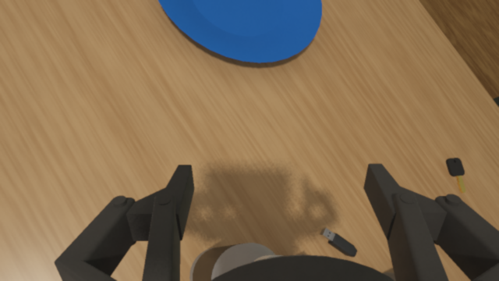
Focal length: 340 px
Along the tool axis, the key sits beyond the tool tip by 24.5 cm.
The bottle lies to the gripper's left.
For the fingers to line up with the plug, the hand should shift 7.7 cm right.
